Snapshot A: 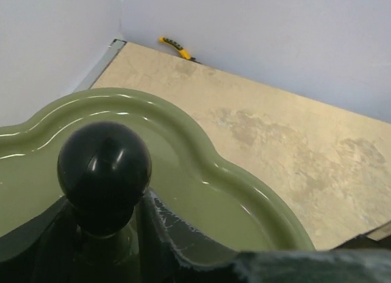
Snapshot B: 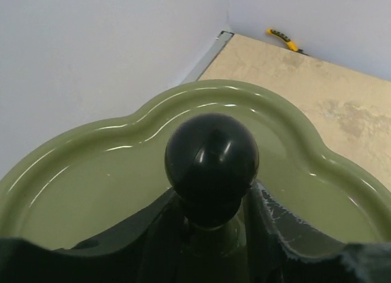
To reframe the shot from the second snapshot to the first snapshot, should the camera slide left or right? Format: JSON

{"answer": "right"}

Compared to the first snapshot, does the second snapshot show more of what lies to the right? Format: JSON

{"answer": "no"}

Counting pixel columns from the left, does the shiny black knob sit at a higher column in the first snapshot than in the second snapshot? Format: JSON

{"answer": "no"}

